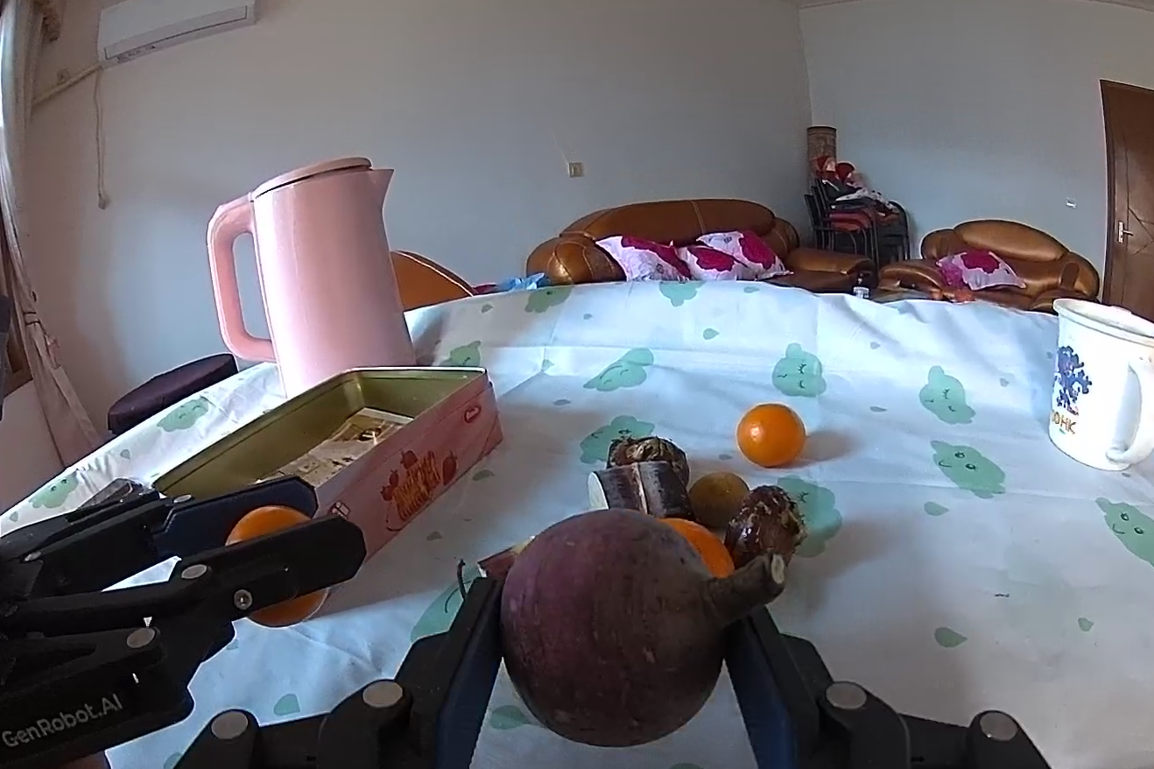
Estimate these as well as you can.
**If this were one lens of a stereo pair, which would show the larger disparity between left and right images: the dark wrinkled fruit at pixel (615,617) or the pink kettle?**
the dark wrinkled fruit

**If you read the photo like a line of Hebrew text, does the larger orange at pixel (770,435) come after or before the middle?**
before

**Would a line sliding down from the top of the photo reach the dark wrinkled fruit at pixel (615,617) before the pink kettle?**
no

**Suppose the larger orange at pixel (770,435) stays put and the pink kettle gets nudged away from it. Seen from the camera, does the pink kettle slide left or right?**
left

**Would pulling the dark wrinkled fruit at pixel (615,617) toward the pink kettle mean dragging it to the left in the image?**
yes

**Would an on-camera flash light the pink kettle more strongly than the dark wrinkled fruit at pixel (615,617)?**
no

